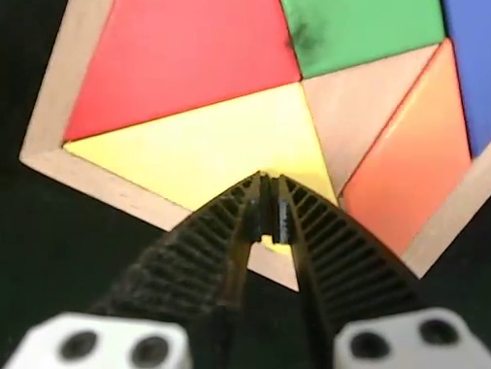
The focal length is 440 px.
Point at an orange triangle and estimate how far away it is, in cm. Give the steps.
Position in the image: (420, 154)
Edges: (387, 123), (464, 175)
Span in pixels = √((464 − 387)² + (175 − 123)²) = 93 px
Physical span ≈ 2.8 cm
Depth = focal length × physical span ÷ span in pixels = 440 × 2.8 ÷ 93 = 13.2 cm
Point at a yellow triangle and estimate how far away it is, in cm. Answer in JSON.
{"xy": [216, 147], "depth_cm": 12.7}
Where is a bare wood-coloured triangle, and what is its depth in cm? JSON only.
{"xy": [358, 112], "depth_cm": 12.2}
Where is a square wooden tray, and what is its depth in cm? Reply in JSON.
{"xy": [84, 50], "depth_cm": 11.8}
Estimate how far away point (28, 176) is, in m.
0.13
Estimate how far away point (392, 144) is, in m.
0.12
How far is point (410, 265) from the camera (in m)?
0.14
